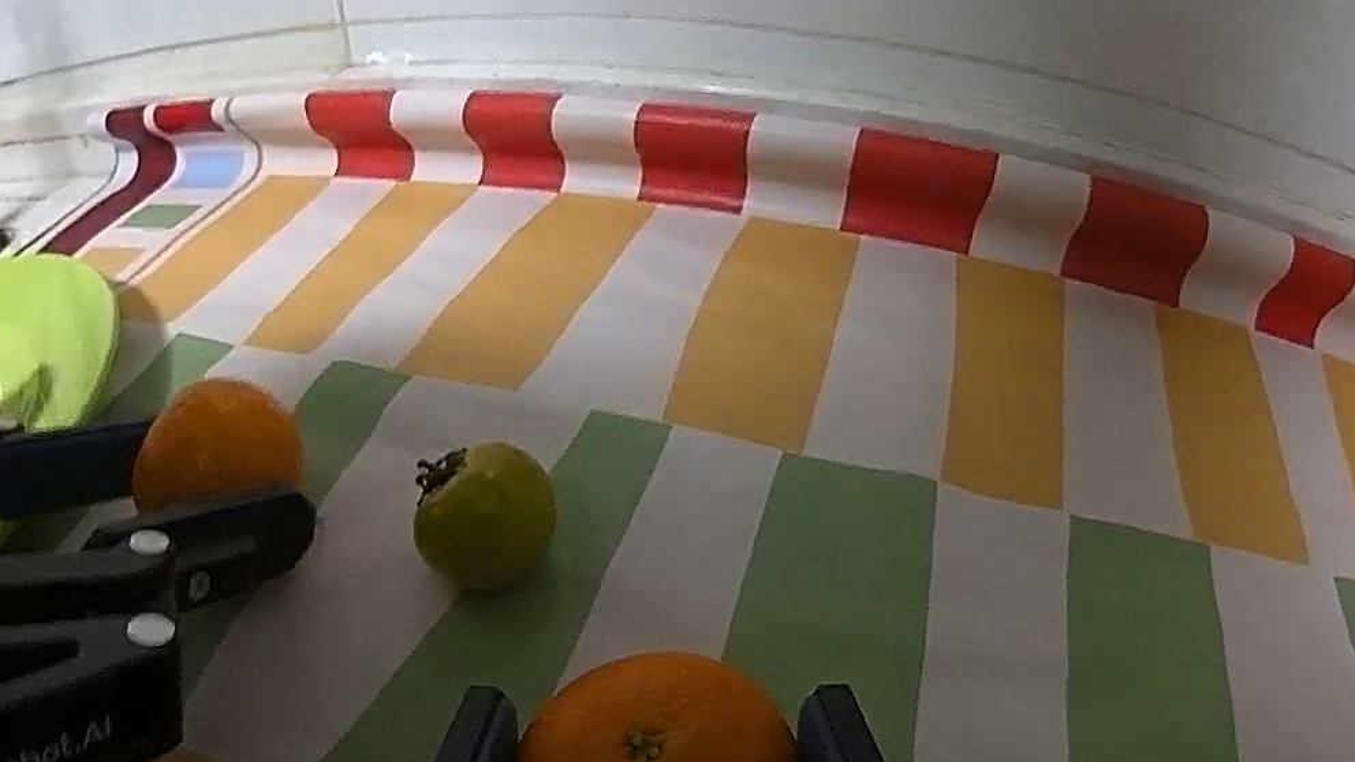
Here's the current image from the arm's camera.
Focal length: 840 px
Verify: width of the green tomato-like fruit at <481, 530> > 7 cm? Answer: no
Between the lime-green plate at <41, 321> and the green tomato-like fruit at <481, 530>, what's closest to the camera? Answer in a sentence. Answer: Checking the lime-green plate at <41, 321> against the green tomato-like fruit at <481, 530>, the one with less depth is the green tomato-like fruit.
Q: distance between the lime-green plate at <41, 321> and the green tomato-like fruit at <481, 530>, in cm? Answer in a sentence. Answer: A string stretched from the lime-green plate at <41, 321> to the green tomato-like fruit at <481, 530> would measure 20.4 cm.
